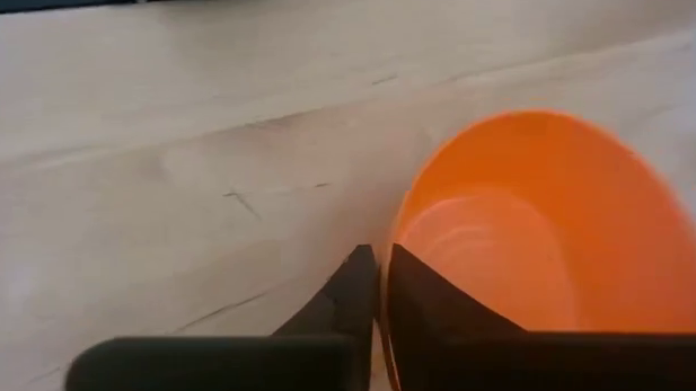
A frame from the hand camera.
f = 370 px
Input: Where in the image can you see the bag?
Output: not in this picture
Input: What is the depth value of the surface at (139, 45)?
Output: about 5.2in
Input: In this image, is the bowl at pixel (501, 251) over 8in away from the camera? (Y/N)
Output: N
